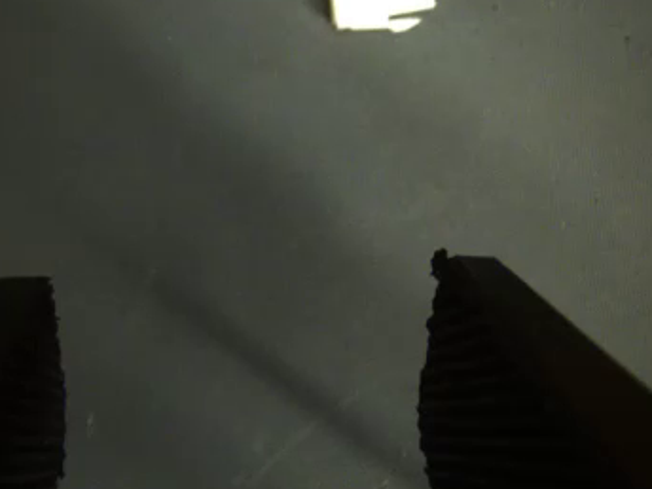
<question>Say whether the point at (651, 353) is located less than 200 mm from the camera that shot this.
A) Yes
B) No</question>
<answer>B)</answer>
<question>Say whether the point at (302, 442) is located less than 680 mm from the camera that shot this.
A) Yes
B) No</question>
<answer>A)</answer>
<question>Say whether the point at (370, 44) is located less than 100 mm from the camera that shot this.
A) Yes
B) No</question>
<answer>B)</answer>
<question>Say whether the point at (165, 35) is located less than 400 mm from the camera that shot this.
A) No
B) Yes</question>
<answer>B)</answer>
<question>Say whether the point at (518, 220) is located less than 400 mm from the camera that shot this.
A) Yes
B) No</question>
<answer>A)</answer>
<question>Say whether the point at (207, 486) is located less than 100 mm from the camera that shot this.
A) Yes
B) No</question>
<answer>B)</answer>
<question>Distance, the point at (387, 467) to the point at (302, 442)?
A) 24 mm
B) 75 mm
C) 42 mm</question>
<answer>A)</answer>
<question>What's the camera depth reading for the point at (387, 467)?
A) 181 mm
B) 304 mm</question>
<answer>B)</answer>
